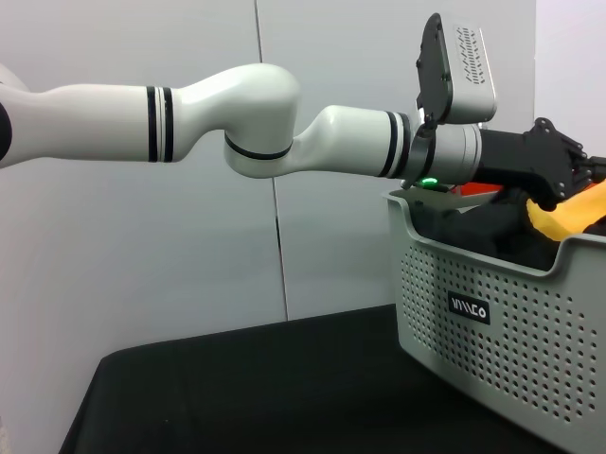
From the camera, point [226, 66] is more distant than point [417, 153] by 0.30 m.
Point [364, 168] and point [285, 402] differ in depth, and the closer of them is point [364, 168].
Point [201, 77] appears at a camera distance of 0.73 m.
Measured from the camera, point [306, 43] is 0.75 m away.
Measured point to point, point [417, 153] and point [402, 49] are 0.39 m apart.
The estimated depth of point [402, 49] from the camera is 0.78 m.
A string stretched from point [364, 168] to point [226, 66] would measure 0.36 m.
